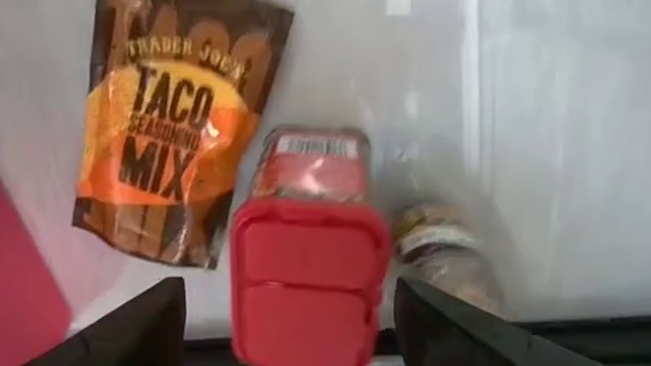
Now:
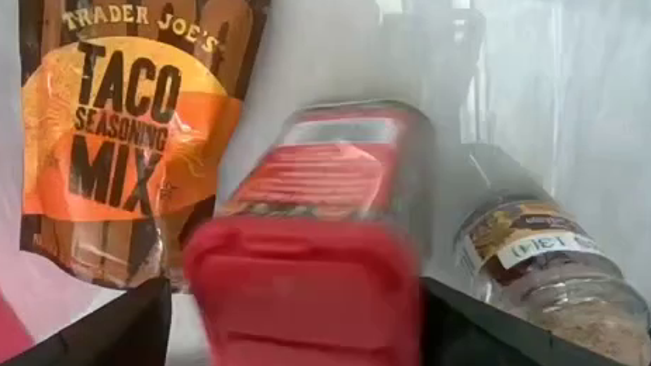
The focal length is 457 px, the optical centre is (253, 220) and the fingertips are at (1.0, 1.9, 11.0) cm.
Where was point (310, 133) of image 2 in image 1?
[296, 145]
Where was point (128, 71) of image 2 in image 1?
[173, 88]
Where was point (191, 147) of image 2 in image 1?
[218, 149]
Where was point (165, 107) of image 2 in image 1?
[199, 118]
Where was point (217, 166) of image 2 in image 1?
[236, 166]
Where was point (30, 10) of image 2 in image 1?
[101, 37]
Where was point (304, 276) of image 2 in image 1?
[319, 238]
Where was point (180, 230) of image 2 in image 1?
[205, 214]
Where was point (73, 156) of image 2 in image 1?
[124, 152]
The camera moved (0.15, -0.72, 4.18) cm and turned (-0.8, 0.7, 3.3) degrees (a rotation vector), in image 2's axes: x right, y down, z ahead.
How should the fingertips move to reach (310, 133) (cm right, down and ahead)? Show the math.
Same point in image 1: (296, 145)
Lens distortion: too large to triangulate
Estimated depth ≈ 12.6 cm
Right of the camera = (x − centre x) × depth / focal length = (310 − 253) × 12.6 / 457 = 1.6 cm
Down from the camera = (y − centre y) × depth / focal length = (133 − 220) × 12.6 / 457 = -2.4 cm
From the fingertips = (right, down, depth) − fingertips = (1.6, -2.4, 12.6) − (1.0, 1.9, 11.0) = (0.6, -4.3, 1.6) cm
Would the fingertips close on that exact spot? no
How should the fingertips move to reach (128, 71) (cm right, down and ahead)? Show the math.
Same point in image 1: (173, 88)
Lens distortion: small
Without the rotation = (173, 88) rotated by (0.8, -0.7, -3.3) degrees = (159, 86)
Disparity in x = 159 − 128 = 31 px
Pixels from centre = 159 − 253 = -94 px
Depth = (focal length × move right − pixels from centre × move ahead) / disparity = (457 × 0.15 − (-94) × 4.18) / 31 = (68.55 − (-392.92)) / 31 = 461.47 / 31 = 14.9 cm
Right of the camera = (x − centre x) × depth / focal length = (128 − 253) × 14.9 / 457 = -4.1 cm
Down from the camera = (y − centre y) × depth / focal length = (71 − 220) × 14.9 / 457 = -4.9 cm
From the fingertips = (right, down, depth) − fingertips = (-4.1, -4.9, 14.9) − (1.0, 1.9, 11.0) = (-5.1, -6.8, 3.9) cm
Would the fingertips close on that exact spot? no
